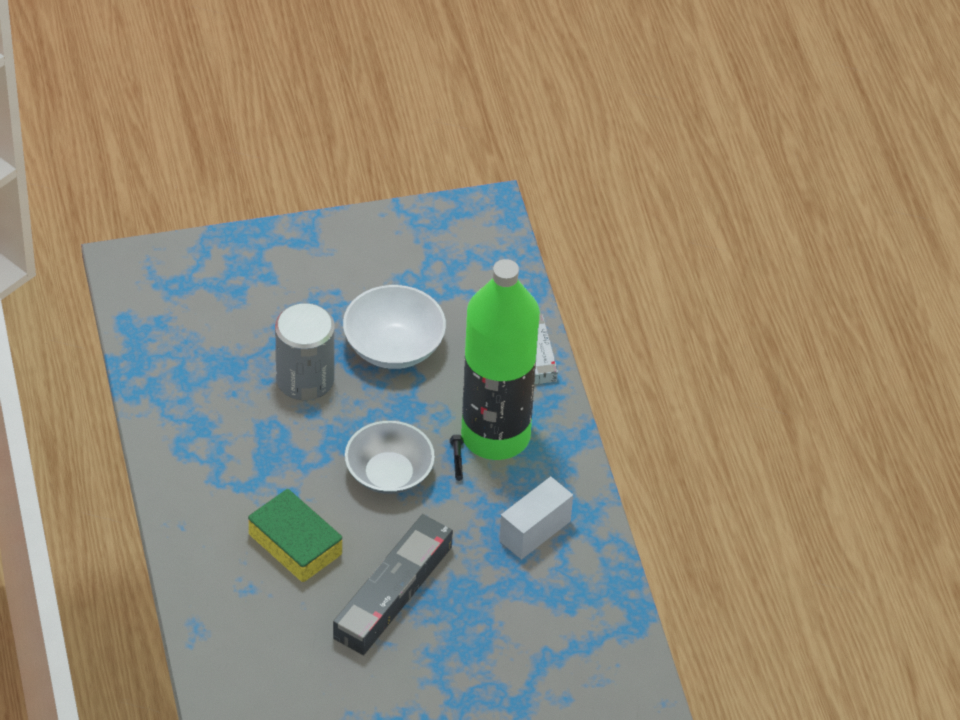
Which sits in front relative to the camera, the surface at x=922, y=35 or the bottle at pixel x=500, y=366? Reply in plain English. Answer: It's the bottle at pixel x=500, y=366.
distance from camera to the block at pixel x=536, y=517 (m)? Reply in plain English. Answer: Roughly 4.00 m from the viewpoint.
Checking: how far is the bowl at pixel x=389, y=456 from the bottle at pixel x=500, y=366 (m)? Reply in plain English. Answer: Estimated: 0.22 m.
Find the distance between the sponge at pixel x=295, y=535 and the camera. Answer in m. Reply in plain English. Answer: I'd say 3.99 m.
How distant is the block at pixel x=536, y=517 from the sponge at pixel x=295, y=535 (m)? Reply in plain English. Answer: Somewhere around 0.29 m.
